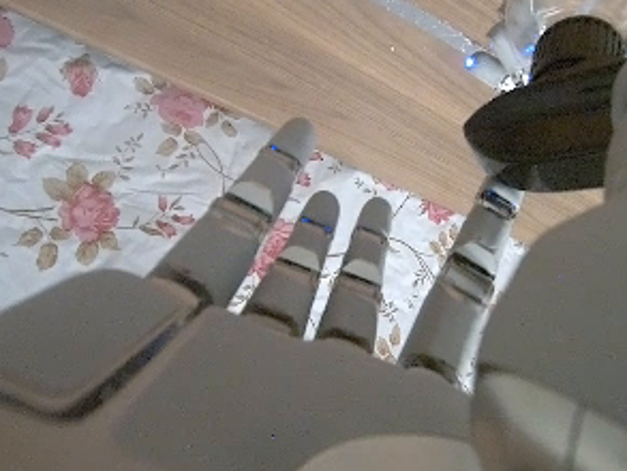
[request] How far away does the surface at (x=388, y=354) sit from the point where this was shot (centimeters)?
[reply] 62.2 cm.
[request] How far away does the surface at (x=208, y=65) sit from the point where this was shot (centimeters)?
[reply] 54.7 cm.
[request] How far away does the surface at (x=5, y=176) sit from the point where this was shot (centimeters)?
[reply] 52.9 cm.
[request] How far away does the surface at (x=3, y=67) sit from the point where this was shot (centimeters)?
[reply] 54.7 cm.
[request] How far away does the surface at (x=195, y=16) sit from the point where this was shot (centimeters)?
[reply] 48.9 cm.
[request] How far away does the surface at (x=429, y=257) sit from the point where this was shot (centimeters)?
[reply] 67.9 cm.
